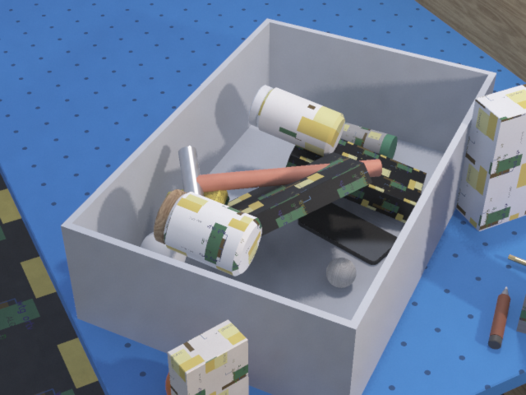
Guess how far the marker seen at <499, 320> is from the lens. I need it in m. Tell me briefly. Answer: 1.25 meters.
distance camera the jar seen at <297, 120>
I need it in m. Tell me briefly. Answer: Somewhere near 1.39 meters.
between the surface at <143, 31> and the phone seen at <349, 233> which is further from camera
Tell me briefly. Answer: My answer is the surface at <143, 31>.
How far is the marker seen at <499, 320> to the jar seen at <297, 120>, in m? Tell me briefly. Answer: About 0.41 meters apart.
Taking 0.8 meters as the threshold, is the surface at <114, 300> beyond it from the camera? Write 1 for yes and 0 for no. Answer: 1
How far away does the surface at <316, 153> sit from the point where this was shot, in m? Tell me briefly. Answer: It's 1.41 meters away.
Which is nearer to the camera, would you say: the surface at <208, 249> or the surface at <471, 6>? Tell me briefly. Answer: I'd say the surface at <208, 249>.
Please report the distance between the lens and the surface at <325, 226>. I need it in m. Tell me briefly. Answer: 1.41 meters, roughly.
